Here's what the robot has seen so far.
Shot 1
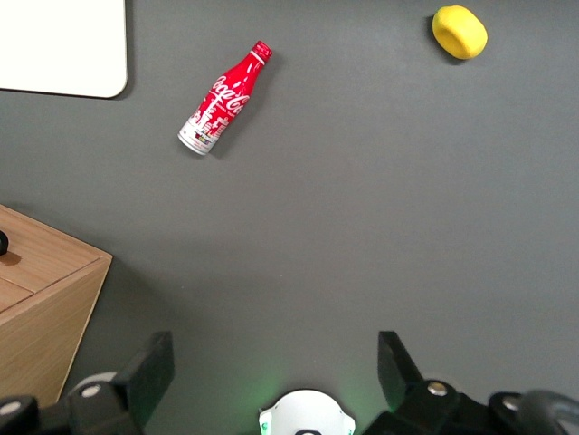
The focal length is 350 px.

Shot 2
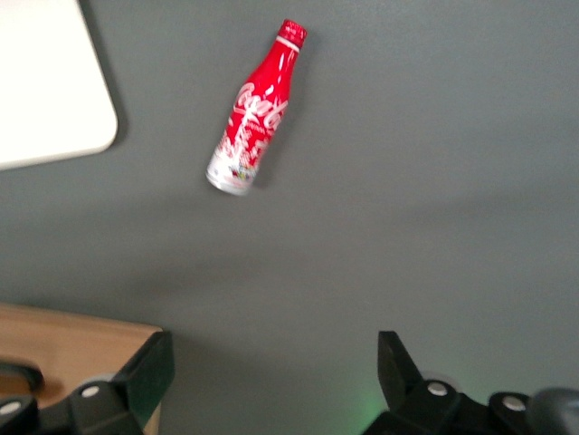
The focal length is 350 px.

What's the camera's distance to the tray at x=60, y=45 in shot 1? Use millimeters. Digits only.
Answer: 534
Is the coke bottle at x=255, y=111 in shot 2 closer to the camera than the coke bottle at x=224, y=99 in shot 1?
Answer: yes
